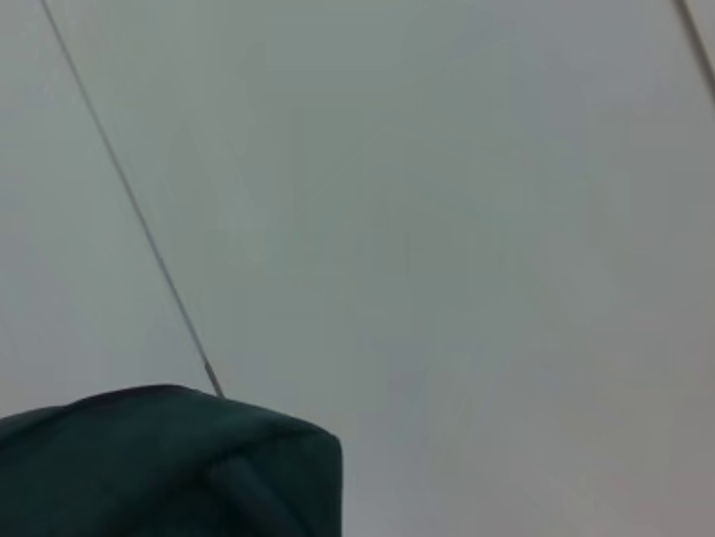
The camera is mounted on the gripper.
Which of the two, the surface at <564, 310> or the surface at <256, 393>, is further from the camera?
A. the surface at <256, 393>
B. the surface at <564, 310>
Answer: A. the surface at <256, 393>
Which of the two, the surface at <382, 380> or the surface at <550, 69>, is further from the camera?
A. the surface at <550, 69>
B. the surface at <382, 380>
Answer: B. the surface at <382, 380>
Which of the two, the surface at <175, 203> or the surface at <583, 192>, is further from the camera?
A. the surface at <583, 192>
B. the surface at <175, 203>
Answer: B. the surface at <175, 203>
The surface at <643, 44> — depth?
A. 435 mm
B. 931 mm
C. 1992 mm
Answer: A. 435 mm
